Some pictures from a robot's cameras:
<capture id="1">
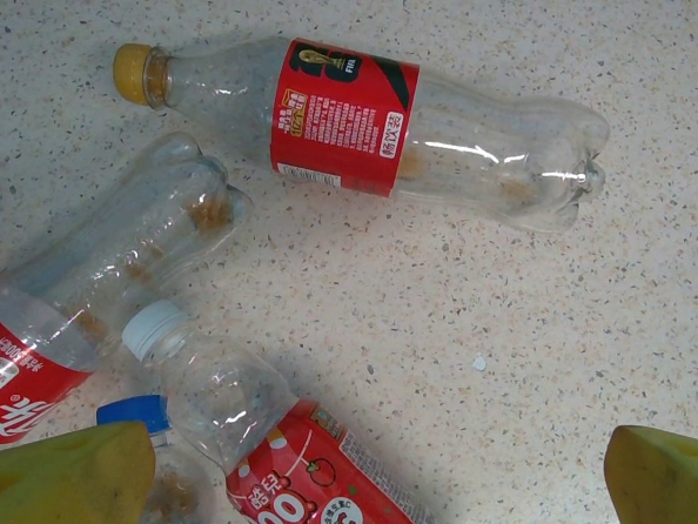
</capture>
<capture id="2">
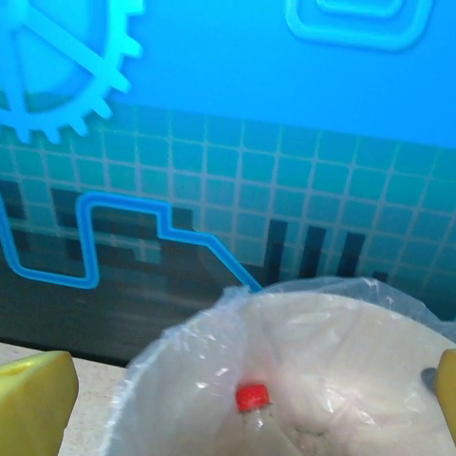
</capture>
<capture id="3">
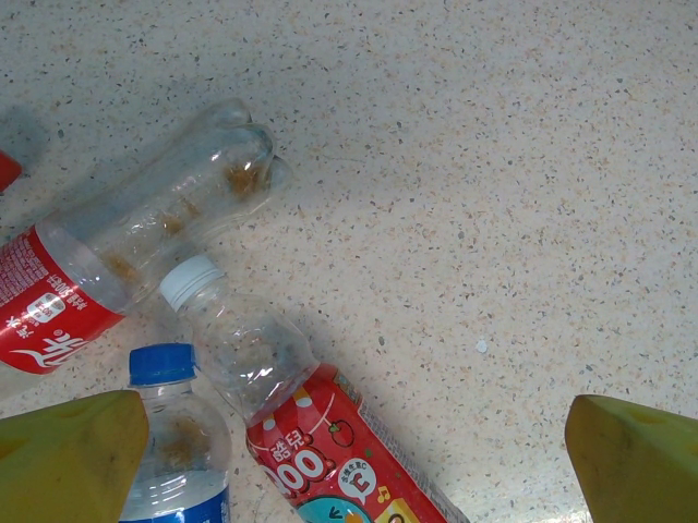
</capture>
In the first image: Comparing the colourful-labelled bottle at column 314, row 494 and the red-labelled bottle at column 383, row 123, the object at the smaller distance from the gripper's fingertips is the colourful-labelled bottle.
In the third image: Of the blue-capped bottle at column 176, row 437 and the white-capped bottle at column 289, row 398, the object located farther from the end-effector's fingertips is the blue-capped bottle.
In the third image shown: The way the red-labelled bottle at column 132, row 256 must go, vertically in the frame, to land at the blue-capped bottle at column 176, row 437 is down.
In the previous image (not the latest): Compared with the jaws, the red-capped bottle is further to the right in the image.
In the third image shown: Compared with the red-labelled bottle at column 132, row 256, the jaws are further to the right in the image.
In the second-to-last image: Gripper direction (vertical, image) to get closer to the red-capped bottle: down.
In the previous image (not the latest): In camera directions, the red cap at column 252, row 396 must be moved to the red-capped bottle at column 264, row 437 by 1.1 cm to the right, 3.5 cm down and 0.2 cm back.
